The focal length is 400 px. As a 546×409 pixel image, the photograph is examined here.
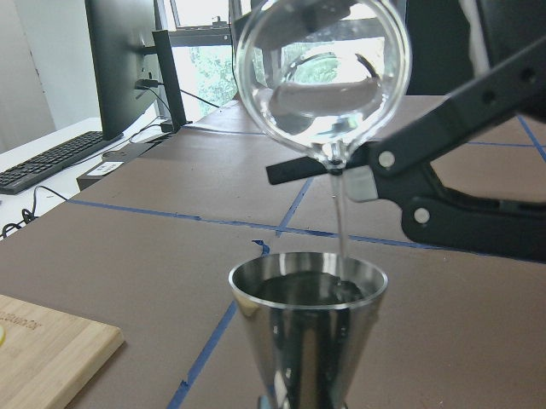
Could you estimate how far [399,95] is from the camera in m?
0.114

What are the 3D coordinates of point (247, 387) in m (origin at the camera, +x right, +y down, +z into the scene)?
(-0.022, 0.157, 0.344)

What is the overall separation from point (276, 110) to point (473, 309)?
0.375m

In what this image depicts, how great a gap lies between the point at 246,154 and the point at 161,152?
199mm

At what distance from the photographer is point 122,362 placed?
1.236 ft

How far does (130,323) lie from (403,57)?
0.399 m

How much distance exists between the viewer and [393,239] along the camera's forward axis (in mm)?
525

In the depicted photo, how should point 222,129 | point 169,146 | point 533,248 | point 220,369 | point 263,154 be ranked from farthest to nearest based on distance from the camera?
point 222,129, point 169,146, point 263,154, point 220,369, point 533,248

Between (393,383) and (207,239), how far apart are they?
313mm

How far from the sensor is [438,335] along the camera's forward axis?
0.379m

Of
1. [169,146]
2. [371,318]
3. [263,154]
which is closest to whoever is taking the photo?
[371,318]

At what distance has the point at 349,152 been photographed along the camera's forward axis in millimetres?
118

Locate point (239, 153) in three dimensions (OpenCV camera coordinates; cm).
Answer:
(-7.3, -11.4, 84.9)

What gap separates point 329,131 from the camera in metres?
0.117

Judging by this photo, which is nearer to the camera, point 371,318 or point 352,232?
point 371,318

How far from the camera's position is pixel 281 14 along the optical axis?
0.371 feet

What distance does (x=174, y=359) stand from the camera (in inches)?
14.79

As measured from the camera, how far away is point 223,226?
588 millimetres

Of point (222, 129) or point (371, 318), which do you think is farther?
point (222, 129)

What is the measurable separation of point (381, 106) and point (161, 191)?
2.087 ft

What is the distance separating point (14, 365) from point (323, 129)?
38.6 cm

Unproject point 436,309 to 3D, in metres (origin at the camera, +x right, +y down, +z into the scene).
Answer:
(0.168, 0.106, 0.408)

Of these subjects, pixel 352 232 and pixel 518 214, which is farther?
pixel 352 232
